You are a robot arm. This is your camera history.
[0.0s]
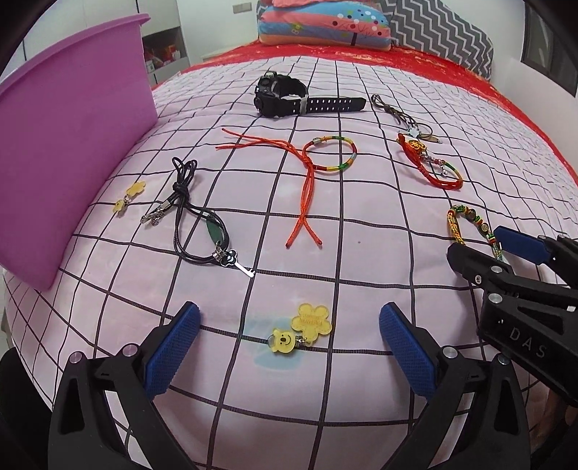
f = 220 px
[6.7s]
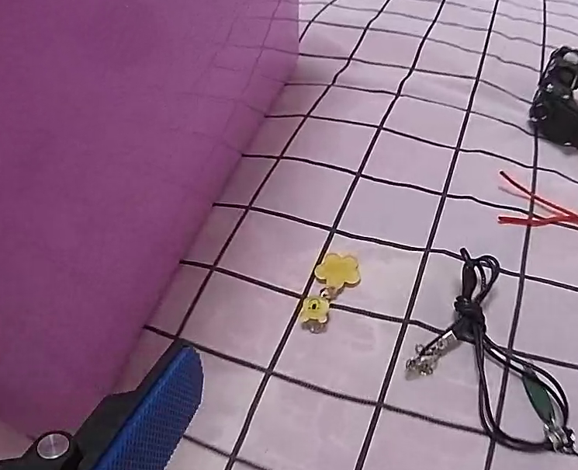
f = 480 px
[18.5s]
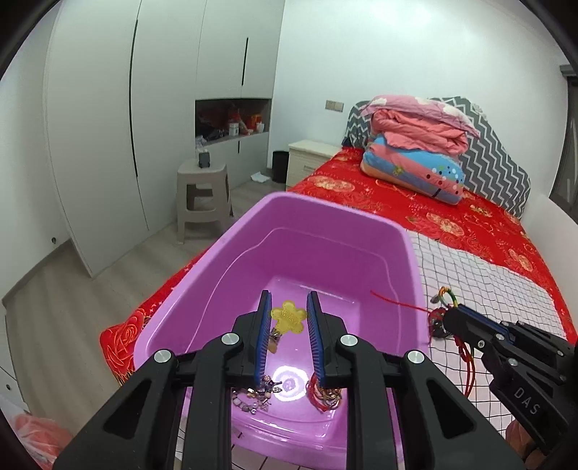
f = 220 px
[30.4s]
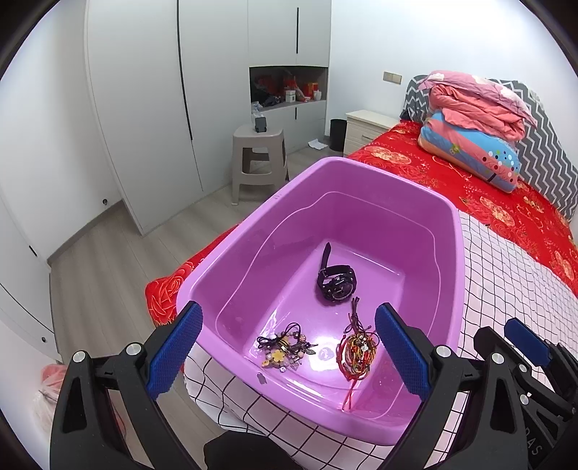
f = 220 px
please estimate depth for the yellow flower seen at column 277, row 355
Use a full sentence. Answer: The yellow flower seen at column 277, row 355 is at a depth of 308mm.
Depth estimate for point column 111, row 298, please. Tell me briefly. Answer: Point column 111, row 298 sits 895mm from the camera.
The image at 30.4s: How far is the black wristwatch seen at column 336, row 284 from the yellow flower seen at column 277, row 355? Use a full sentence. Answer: The black wristwatch seen at column 336, row 284 and the yellow flower seen at column 277, row 355 sit about 150mm from each other.
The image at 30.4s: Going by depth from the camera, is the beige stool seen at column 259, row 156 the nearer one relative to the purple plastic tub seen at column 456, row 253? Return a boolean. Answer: False
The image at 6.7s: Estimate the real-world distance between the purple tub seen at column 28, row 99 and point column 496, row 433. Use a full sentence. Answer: The purple tub seen at column 28, row 99 and point column 496, row 433 are 196mm apart.
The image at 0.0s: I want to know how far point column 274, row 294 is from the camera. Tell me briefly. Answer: Point column 274, row 294 sits 114mm from the camera.
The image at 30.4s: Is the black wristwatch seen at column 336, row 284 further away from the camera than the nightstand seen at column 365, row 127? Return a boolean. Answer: False
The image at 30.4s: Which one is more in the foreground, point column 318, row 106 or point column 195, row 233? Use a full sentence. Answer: Comparing how far point column 318, row 106 and point column 195, row 233 are from the camera, the nearer is point column 195, row 233.
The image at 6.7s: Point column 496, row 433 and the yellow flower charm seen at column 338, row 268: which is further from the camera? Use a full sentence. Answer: Of point column 496, row 433 and the yellow flower charm seen at column 338, row 268, the one with the larger depth is the yellow flower charm seen at column 338, row 268.
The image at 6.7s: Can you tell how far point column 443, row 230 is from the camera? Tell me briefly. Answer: The camera is separated from point column 443, row 230 by 225mm.
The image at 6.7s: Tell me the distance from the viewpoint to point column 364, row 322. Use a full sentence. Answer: The distance from the camera to point column 364, row 322 is 201mm.
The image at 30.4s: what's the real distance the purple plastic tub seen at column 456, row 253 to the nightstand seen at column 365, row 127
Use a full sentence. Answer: The distance of the purple plastic tub seen at column 456, row 253 from the nightstand seen at column 365, row 127 is about 1685mm.
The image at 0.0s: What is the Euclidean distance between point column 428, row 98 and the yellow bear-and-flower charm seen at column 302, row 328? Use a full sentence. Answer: The segment joining point column 428, row 98 and the yellow bear-and-flower charm seen at column 302, row 328 has a length of 451mm.
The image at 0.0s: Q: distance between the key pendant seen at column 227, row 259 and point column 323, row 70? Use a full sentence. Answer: The real-world distance between the key pendant seen at column 227, row 259 and point column 323, row 70 is approximately 449mm.
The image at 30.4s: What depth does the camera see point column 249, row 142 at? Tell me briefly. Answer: Point column 249, row 142 lies at roughly 1160mm from the camera.
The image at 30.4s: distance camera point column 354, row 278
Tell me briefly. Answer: The depth at point column 354, row 278 is 365mm.
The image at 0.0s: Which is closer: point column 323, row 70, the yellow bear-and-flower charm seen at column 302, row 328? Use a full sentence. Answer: For point column 323, row 70 versus the yellow bear-and-flower charm seen at column 302, row 328, closer to the camera is the yellow bear-and-flower charm seen at column 302, row 328.
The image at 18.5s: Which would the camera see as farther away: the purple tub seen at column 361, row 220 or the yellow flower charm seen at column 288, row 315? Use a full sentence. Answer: Measured from the camera, the farther of the purple tub seen at column 361, row 220 and the yellow flower charm seen at column 288, row 315 is the purple tub.
